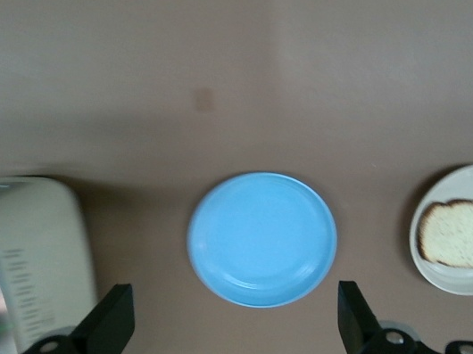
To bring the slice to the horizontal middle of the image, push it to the left.
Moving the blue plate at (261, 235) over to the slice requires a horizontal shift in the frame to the right.
